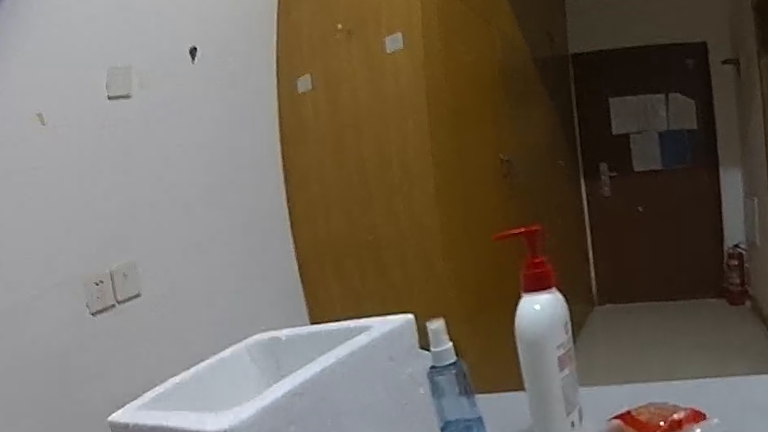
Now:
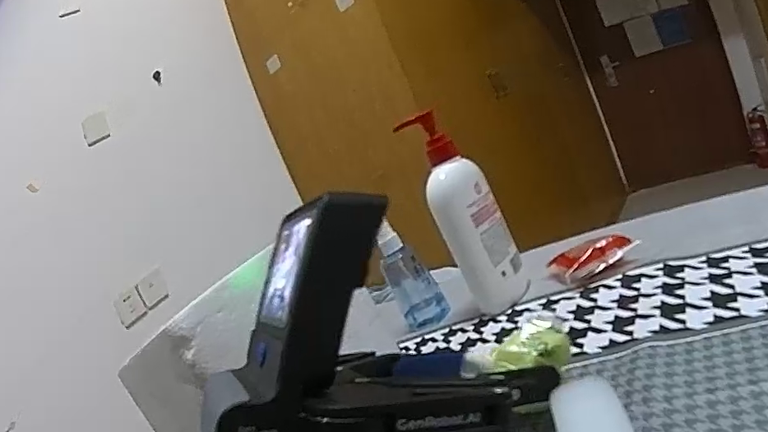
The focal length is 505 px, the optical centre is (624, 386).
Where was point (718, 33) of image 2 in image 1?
[717, 163]
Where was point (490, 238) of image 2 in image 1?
[568, 385]
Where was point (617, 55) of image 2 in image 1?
[616, 165]
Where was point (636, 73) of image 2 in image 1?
[630, 187]
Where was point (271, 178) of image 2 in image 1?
[269, 205]
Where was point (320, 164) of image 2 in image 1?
[318, 206]
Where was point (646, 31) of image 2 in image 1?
[650, 147]
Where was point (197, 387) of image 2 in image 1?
out of view
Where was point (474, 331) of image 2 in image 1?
out of view
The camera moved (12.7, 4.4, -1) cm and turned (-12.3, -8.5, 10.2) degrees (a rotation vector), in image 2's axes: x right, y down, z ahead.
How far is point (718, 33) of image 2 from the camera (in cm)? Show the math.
In image 1: (717, 163)
Lens distortion: too large to triangulate
Depth by eye ≈ 296.7 cm
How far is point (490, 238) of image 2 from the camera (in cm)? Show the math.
In image 1: (568, 385)
Lens distortion: too large to triangulate
Depth by eye ≈ 42.9 cm
